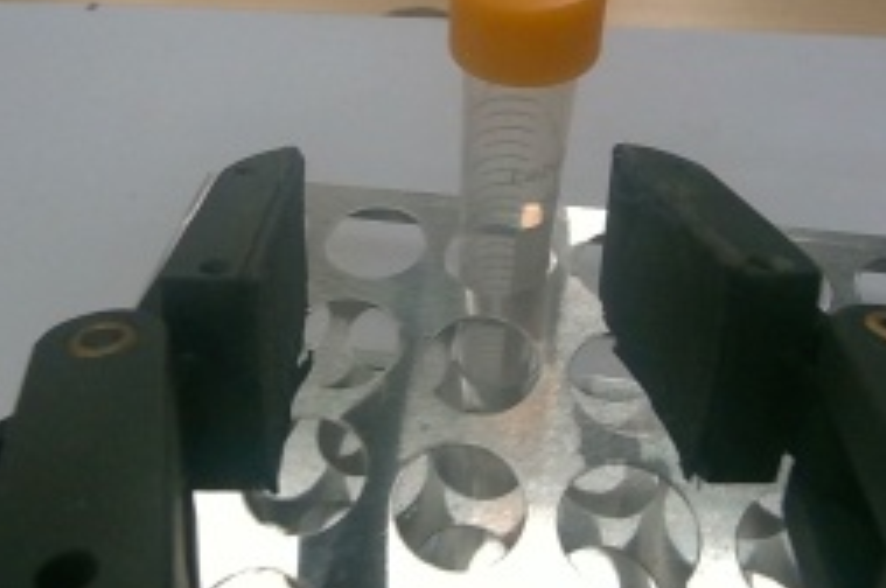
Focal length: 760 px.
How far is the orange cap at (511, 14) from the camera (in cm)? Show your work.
Actual size ≈ 2.0 cm
Edge pixels: (453, 14), (604, 14)
Size in the image = 604 − 453 = 151 px
Distance from the camera = focal length × actual size ÷ size in the image = 760 × 2.0 ÷ 151 = 10.1 cm
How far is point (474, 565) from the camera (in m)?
0.089
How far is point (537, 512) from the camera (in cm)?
9.2
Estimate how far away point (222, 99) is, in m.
0.303
